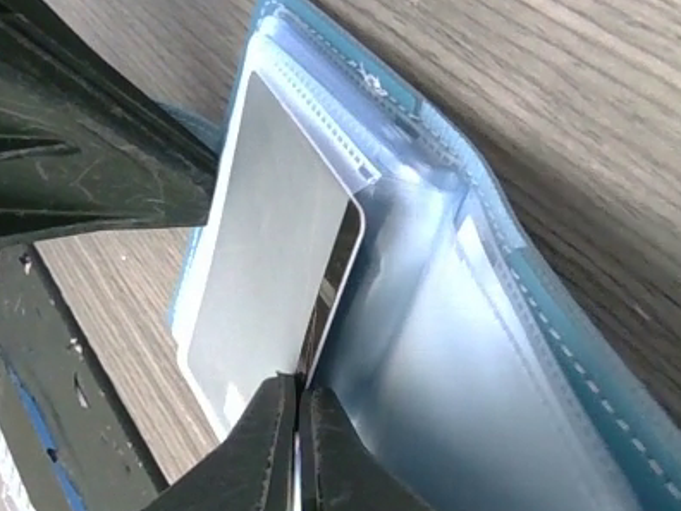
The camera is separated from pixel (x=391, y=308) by 13 centimetres.
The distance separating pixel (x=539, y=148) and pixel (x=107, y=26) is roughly 17 centimetres.
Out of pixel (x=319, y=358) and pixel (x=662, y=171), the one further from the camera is pixel (x=319, y=358).
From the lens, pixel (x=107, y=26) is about 24 centimetres away.
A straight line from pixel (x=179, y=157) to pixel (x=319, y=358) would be 6 centimetres long.
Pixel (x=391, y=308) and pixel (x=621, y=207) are 4 centimetres apart.
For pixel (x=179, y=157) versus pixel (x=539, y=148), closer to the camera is pixel (x=539, y=148).
